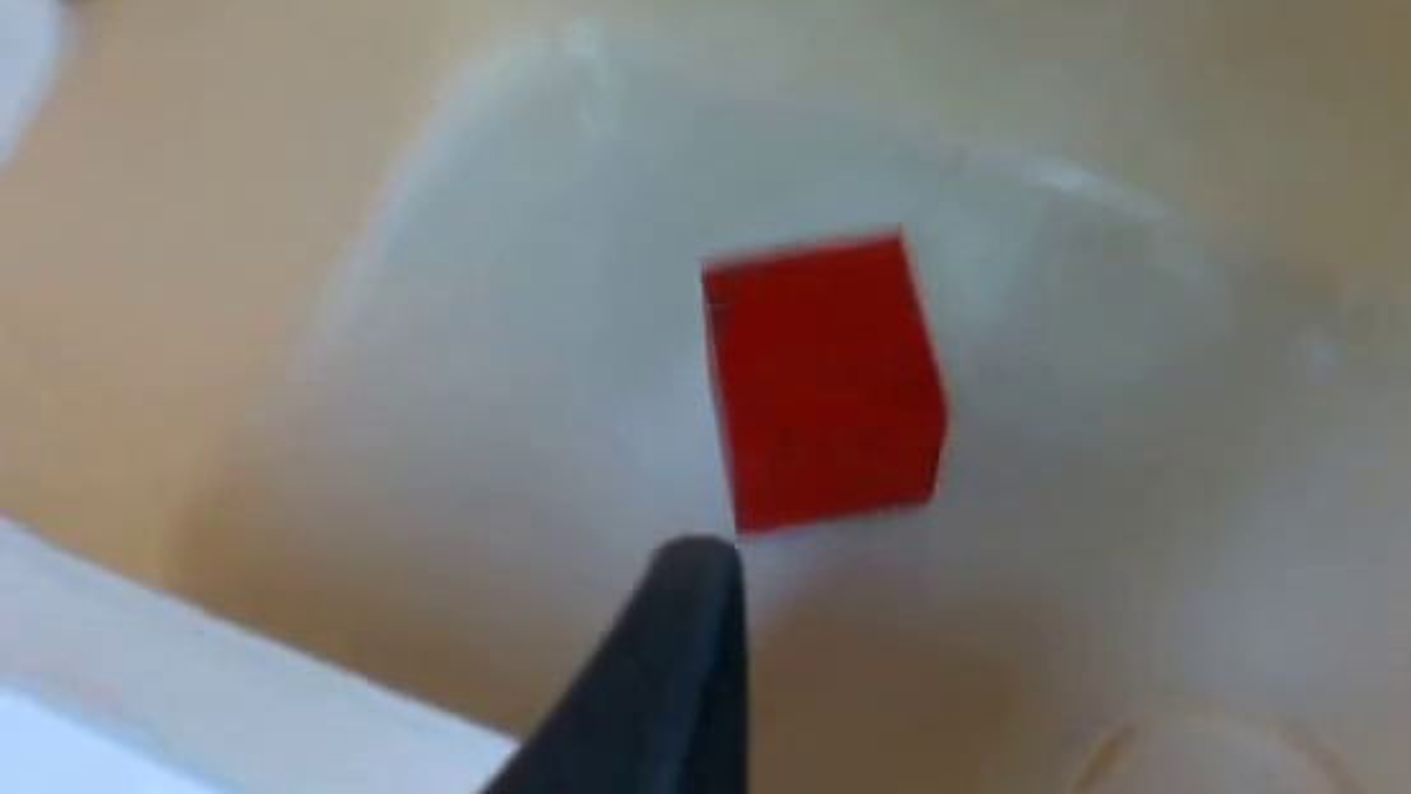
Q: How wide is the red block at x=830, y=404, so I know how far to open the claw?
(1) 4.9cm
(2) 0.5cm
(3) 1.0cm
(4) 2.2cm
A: (1)
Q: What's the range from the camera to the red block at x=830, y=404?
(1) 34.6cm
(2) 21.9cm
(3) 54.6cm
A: (1)
